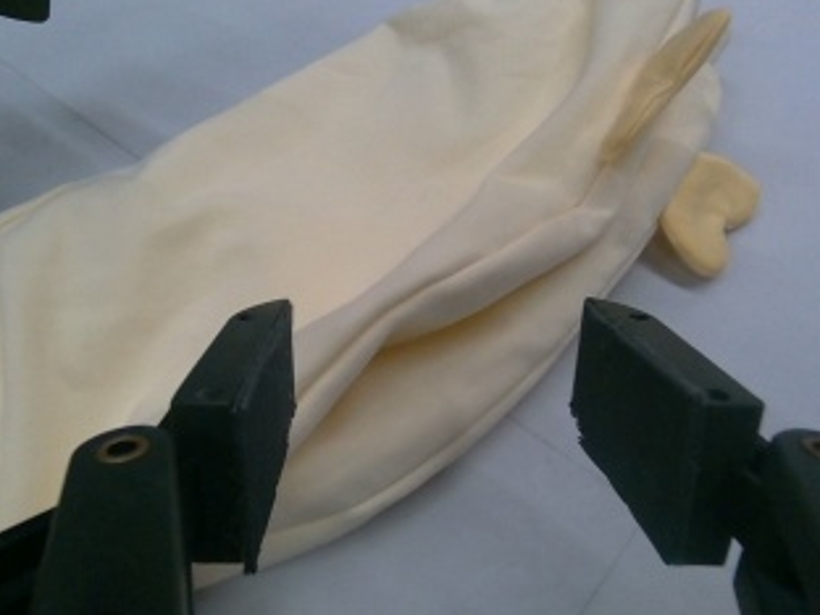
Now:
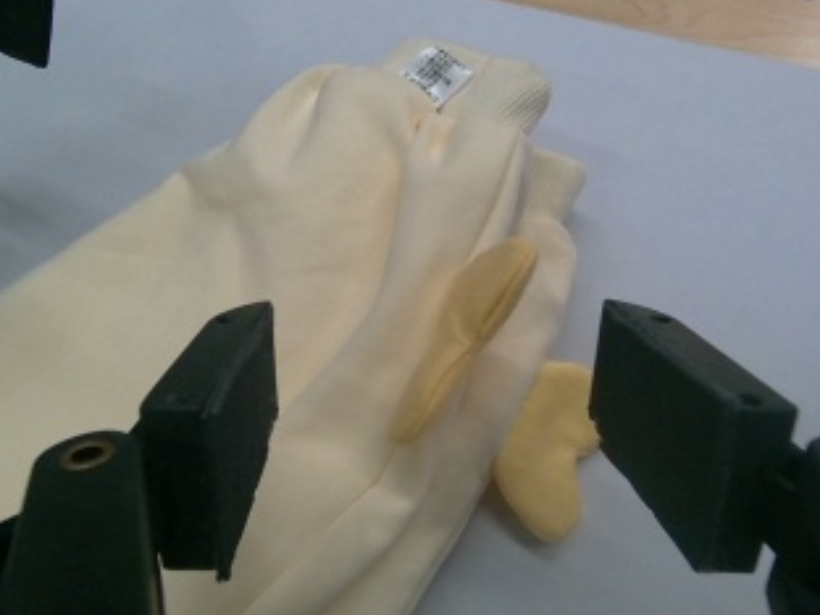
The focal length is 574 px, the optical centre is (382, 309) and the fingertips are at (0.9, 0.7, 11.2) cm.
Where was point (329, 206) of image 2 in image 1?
[530, 29]
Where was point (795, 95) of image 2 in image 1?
out of view
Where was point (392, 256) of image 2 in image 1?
[589, 56]
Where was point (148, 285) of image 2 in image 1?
[366, 100]
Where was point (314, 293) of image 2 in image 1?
[516, 91]
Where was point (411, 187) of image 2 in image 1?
[604, 7]
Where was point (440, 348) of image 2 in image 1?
[643, 93]
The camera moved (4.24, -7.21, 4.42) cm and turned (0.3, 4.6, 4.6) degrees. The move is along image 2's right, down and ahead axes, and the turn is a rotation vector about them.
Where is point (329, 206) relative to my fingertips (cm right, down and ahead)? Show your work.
Match in image 1: (530, 29)
Lens distortion: small
Without the rotation = (530, 29) rotated by (-0.3, -4.6, -4.6) degrees = (459, 28)
Parallax in y = 28 − 206 = -178 px
Pixels from centre = 28 − 309 = -281 px
Depth = (focal length × move down − pixels from centre × move ahead) ÷ parallax = (574 × (-7.21) − (-281) × 4.42) ÷ (-178) = (-4138.54 − (-1242.02)) ÷ (-178) = -2896.52 ÷ (-178) = 16.3 cm
Right of the camera = (x − centre x) × depth ÷ focal length = (329 − 382) × 16.3 ÷ 574 = -1.5 cm
Down from the camera = (y − centre y) × depth ÷ focal length = (206 − 309) × 16.3 ÷ 574 = -2.9 cm
Offset = (right, down, depth) − fingertips = (-1.5, -2.9, 16.3) − (0.9, 0.7, 11.2) = (-2.4, -3.6, 5.1) cm
Would closing now pinch that exact spot? no
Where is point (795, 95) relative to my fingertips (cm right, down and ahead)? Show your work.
Match in image 1: out of view, so can't triangulate
Estimated depth ≈ 22.4 cm
Right of the camera ≈ 16.3 cm
Down from the camera ≈ -8.4 cm
Offset = (right, down, depth) − fingertips = (16.3, -8.4, 22.4) − (0.9, 0.7, 11.2) = (15.4, -9.1, 11.2) cm
Would closing now pinch that exact spot? no
